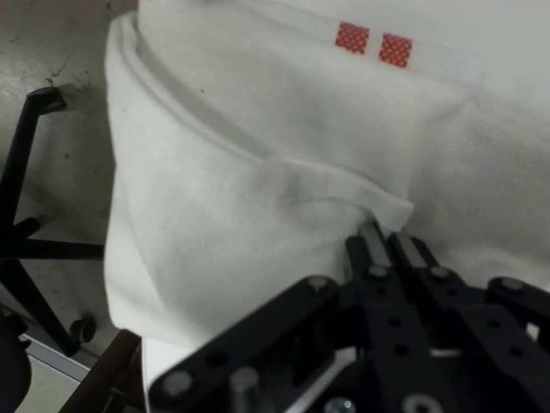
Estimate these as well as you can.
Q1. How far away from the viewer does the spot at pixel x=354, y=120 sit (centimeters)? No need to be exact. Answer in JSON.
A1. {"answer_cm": 15}

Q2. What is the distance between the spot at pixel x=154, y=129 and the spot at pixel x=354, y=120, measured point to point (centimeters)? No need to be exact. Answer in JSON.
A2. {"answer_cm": 7}

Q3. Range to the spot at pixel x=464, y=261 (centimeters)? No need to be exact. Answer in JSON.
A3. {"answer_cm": 16}

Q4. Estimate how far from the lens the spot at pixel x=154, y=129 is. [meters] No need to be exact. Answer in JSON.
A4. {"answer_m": 0.16}

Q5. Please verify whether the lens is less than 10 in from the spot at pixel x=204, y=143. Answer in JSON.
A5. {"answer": true}

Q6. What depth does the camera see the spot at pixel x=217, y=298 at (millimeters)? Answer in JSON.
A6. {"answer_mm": 168}

